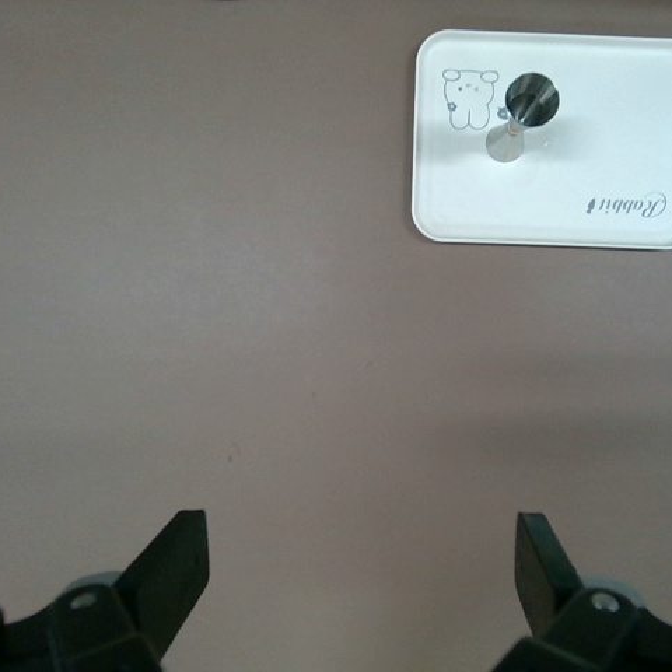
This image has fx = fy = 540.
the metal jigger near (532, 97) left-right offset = Right by 0.128 m.
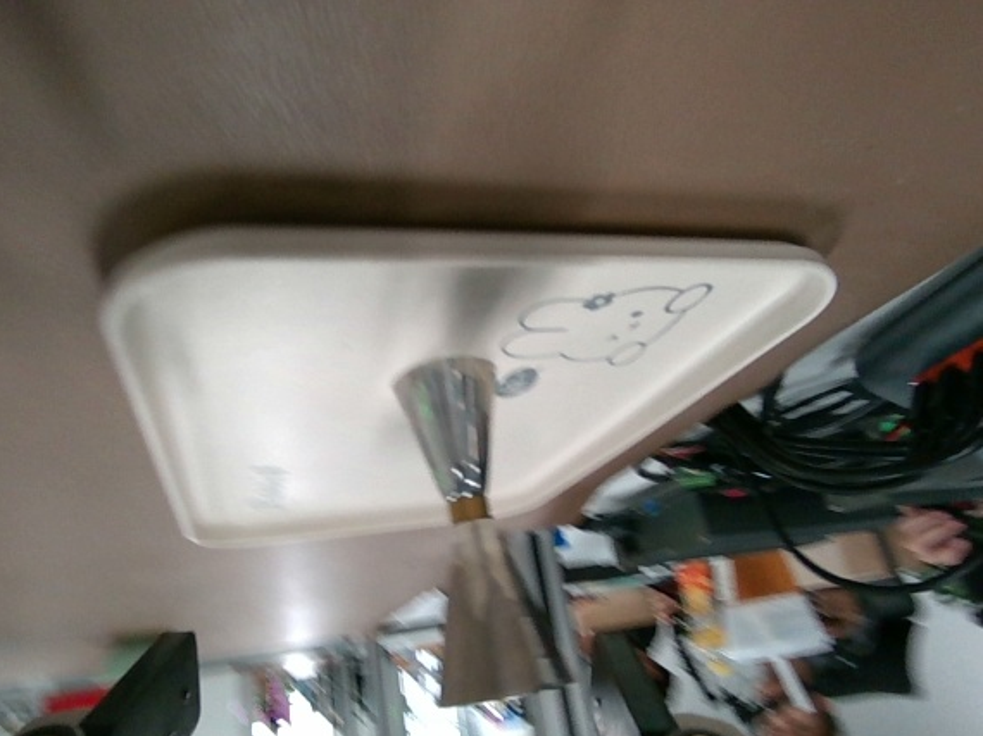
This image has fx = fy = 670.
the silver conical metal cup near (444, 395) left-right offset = Right by 0.013 m.
